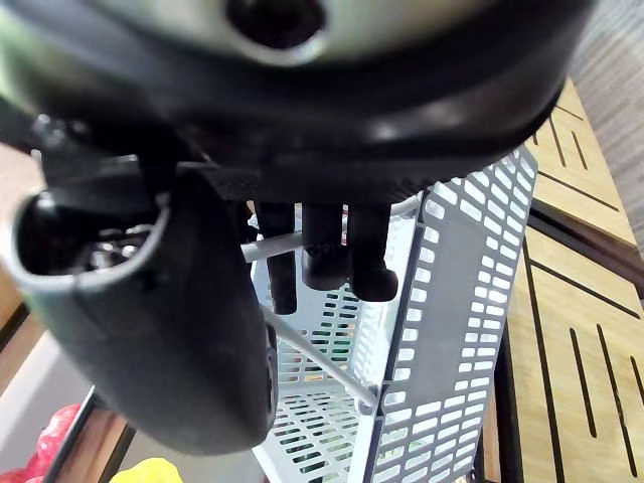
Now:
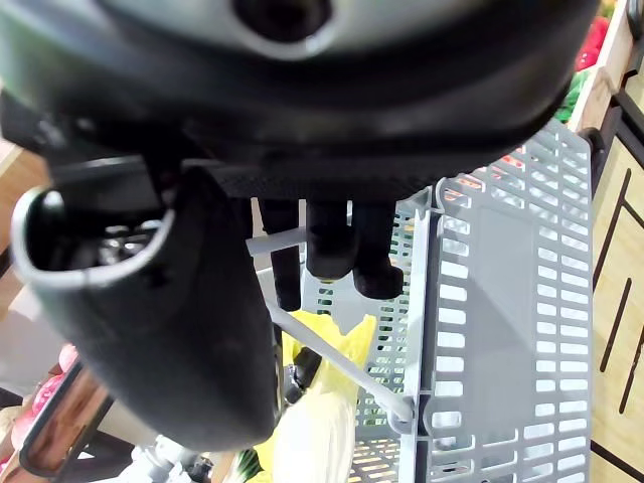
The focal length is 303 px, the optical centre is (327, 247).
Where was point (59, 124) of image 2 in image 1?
on the gripper
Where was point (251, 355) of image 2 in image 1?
on the gripper
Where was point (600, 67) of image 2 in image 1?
hidden
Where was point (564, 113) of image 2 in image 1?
hidden
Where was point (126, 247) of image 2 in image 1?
moved
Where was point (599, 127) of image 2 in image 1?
hidden
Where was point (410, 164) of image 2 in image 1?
on the gripper
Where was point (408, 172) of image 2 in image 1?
on the gripper
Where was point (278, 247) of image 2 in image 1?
moved
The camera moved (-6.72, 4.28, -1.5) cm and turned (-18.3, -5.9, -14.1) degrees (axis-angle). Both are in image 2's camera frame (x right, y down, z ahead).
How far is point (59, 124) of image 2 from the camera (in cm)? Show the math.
Same point in image 1: it moves with the camera, so can't triangulate
Estimated depth ≈ 4.9 cm
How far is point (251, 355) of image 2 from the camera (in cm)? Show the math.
Same point in image 1: it moves with the camera, so can't triangulate
Estimated depth ≈ 8.2 cm
